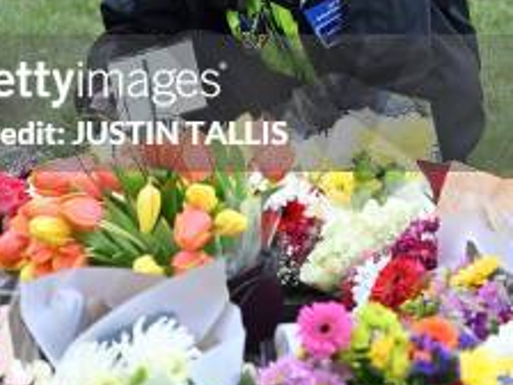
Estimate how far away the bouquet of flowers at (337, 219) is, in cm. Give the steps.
Edges: (261, 219), (433, 218)
Actual size ≈ 25.4 cm
Apparent size = √((433 − 261)² + (219 − 218)²) = 172 px
Focal length ≈ 6170 px
Depth = focal length × actual size / apparent size = 6170 × 25.4 / 172 = 911.2 cm
